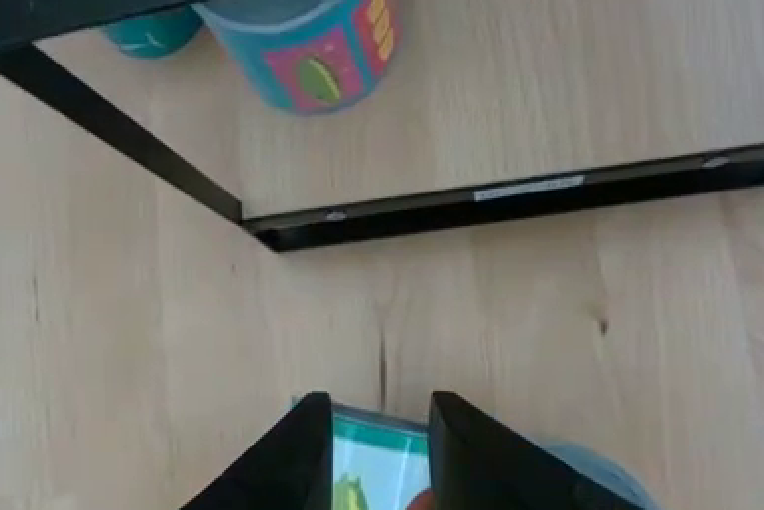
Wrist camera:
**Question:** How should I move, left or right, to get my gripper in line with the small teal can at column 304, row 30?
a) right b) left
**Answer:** b)

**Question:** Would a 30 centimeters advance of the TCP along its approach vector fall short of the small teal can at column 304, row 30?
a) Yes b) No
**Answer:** b)

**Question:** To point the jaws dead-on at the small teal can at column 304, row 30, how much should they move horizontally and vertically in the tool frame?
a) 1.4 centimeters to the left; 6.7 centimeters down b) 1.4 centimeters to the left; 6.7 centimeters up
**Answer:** b)

